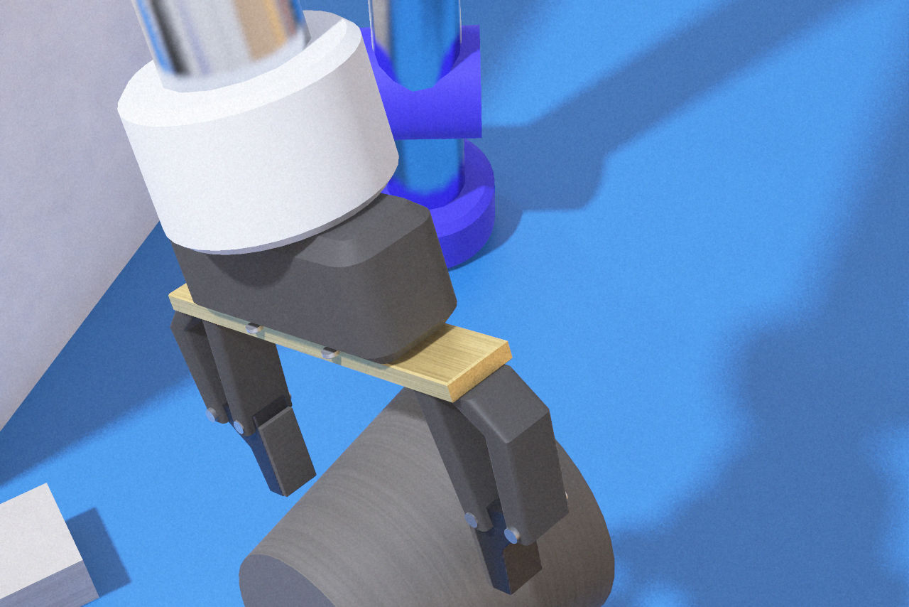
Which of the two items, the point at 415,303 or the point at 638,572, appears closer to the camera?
the point at 415,303

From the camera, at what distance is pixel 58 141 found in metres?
0.790

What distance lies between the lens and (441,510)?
49.8 centimetres

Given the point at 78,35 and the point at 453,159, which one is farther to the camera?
the point at 453,159

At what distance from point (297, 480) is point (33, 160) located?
0.942 feet

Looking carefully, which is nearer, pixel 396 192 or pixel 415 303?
pixel 415 303

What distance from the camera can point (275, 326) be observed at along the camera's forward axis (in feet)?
1.564

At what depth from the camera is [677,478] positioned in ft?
2.687

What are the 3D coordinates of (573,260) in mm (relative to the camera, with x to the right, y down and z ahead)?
(59, -21, 890)

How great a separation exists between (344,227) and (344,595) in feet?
0.346

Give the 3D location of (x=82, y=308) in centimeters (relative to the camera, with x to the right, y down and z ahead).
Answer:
(-18.2, 0.3, 87.0)

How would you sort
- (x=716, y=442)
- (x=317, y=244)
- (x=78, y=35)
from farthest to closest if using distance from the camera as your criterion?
(x=716, y=442), (x=78, y=35), (x=317, y=244)

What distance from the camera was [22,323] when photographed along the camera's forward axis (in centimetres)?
82.2

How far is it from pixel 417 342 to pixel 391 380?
0.012 metres

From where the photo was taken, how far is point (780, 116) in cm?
93.9

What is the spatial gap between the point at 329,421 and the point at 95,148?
16.7 centimetres

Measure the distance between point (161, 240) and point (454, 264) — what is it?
0.150 meters

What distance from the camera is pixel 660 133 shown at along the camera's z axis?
93.4cm

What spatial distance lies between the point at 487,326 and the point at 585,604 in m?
0.351

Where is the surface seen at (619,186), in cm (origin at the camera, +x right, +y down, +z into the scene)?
(8.5, -6.0, 91.5)

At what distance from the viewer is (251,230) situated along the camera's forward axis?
441mm

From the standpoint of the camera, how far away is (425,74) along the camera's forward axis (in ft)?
2.582

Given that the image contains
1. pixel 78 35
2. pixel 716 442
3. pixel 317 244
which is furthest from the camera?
pixel 716 442
